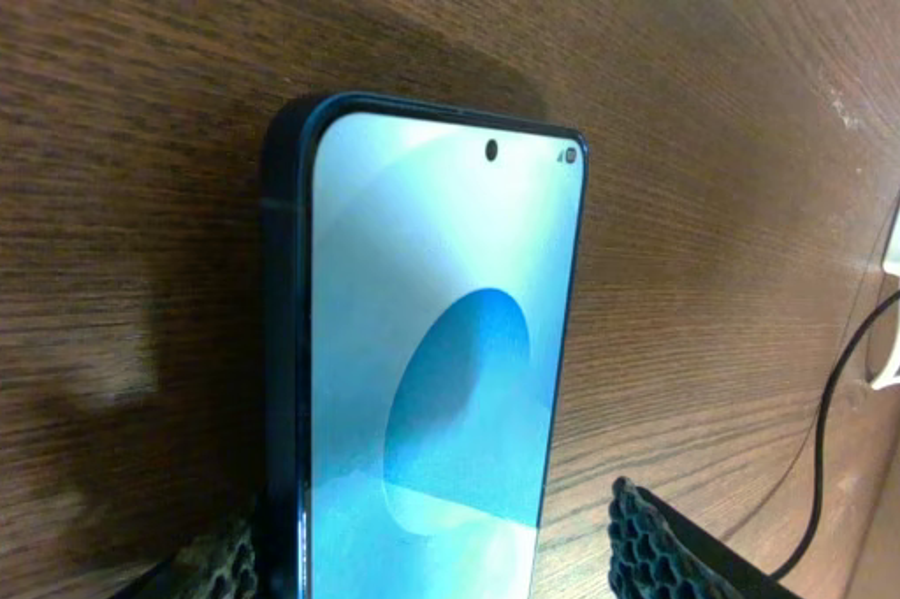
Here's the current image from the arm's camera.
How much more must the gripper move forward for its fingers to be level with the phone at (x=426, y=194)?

1.2 cm

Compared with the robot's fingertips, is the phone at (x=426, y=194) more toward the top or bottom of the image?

top

